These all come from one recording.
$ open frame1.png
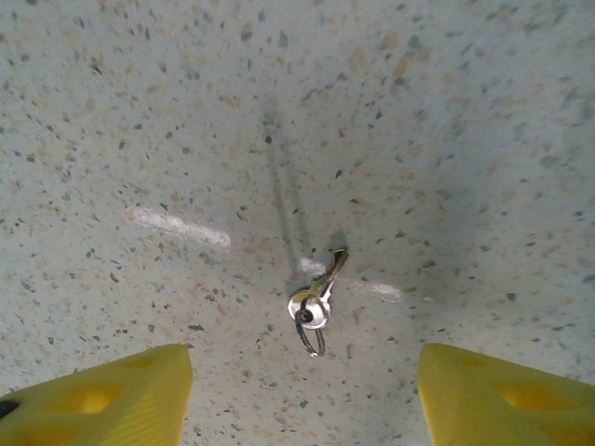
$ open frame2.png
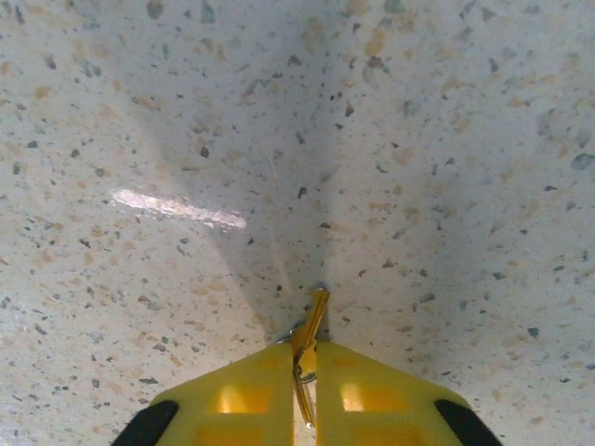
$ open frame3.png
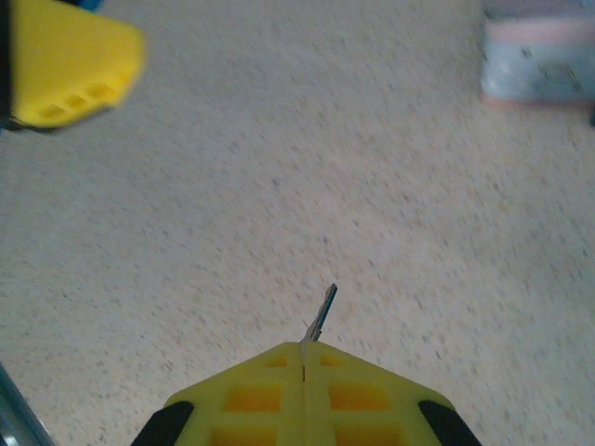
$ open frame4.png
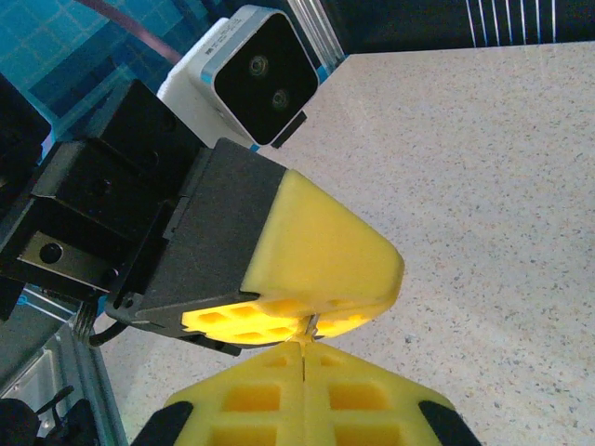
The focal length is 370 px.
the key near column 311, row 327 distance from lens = 10.1cm
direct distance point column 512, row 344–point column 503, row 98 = 31.4cm
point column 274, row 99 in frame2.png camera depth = 7.1cm
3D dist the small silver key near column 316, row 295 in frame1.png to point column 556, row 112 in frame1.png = 8.1cm
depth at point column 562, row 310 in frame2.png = 8.1cm
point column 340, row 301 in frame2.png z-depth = 8.7cm
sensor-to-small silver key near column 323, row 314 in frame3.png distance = 25.2cm
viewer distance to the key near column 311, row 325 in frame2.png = 8.8cm
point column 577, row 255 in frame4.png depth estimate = 29.4cm
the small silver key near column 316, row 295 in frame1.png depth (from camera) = 11.5cm
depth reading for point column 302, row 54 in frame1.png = 9.4cm
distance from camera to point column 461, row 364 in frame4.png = 28.8cm
